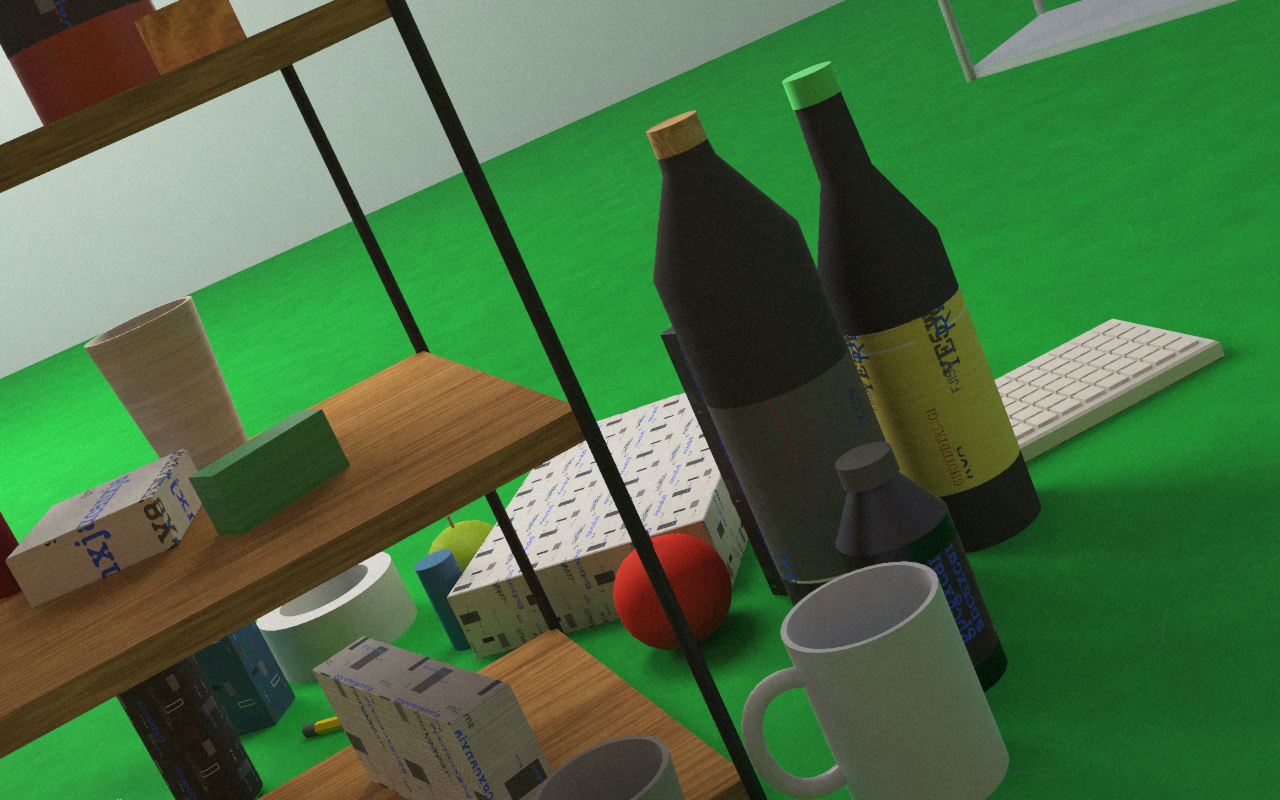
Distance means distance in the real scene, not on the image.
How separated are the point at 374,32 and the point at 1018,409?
3.408m

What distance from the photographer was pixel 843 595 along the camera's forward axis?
2.552 ft

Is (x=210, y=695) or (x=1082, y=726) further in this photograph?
(x=210, y=695)

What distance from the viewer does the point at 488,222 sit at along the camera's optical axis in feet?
2.371

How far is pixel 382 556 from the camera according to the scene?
4.203 ft

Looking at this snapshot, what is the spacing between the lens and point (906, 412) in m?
0.949

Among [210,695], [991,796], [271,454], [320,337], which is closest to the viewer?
[991,796]

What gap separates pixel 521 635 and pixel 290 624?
0.682 ft

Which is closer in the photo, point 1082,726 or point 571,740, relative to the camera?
point 1082,726

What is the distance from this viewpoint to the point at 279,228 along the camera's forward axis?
4305 mm

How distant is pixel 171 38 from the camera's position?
701 mm

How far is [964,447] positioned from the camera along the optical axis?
0.950 metres

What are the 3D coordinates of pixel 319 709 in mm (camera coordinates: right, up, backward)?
(-233, -225, -1169)

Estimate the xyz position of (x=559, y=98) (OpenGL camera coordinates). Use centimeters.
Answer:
(-21.7, 81.3, -433.5)

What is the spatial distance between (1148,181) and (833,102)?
2.437 ft

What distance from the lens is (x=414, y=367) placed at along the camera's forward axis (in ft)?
3.256

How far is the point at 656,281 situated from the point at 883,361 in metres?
0.147

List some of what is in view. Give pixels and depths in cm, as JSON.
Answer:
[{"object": "bottle", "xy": [910, 329], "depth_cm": 92.9}]
